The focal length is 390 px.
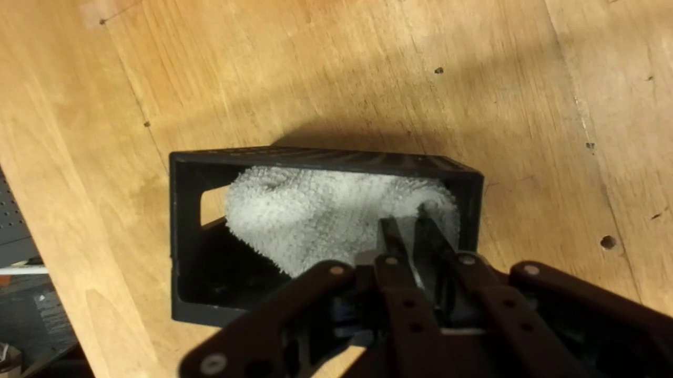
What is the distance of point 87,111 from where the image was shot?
0.321 meters

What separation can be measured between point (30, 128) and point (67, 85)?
0.054 metres

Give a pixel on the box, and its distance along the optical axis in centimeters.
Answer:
[179,237], 18.4 centimeters

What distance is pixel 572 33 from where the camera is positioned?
0.255m

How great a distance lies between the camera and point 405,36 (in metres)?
0.272

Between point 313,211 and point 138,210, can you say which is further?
point 138,210

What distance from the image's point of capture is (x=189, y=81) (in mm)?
303

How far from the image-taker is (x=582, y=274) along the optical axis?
276 millimetres

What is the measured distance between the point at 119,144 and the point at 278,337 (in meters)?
0.297

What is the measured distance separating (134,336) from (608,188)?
0.400m

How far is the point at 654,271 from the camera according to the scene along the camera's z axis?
267mm

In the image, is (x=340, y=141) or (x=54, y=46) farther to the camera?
(x=54, y=46)

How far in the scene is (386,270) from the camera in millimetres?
114

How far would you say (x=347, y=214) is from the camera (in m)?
0.175

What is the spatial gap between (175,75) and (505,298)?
29.4 centimetres

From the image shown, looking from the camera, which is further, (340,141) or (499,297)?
(340,141)

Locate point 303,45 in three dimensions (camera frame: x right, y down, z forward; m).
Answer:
(-0.026, -0.107, 0.285)

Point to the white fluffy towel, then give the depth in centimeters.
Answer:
(310, 209), 18.0 centimeters

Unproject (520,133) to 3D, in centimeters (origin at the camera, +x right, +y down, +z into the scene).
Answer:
(12.7, -4.0, 26.9)
